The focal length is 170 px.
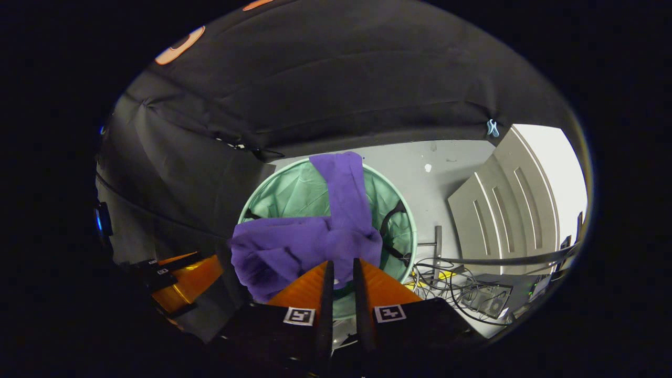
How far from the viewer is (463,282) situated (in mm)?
602

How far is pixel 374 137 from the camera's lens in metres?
1.02

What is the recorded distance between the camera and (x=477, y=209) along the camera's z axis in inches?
18.50

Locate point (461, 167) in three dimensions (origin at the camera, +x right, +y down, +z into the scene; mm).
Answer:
(793, -189, 858)

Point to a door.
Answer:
(499, 210)

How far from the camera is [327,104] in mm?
717

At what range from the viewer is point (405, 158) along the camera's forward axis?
3.258 ft

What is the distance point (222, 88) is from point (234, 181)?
0.62 m

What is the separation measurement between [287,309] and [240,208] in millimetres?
1037

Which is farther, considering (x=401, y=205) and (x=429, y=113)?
(x=429, y=113)

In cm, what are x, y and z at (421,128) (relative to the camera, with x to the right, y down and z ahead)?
(53.8, -46.7, 91.3)

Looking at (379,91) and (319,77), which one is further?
(379,91)

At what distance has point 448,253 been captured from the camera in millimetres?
712

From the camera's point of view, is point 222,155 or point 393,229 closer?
point 393,229

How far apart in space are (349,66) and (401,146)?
697 millimetres

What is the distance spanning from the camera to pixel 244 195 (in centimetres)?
95.3

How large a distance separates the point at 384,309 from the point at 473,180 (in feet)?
2.08

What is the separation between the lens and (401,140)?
1.01 m
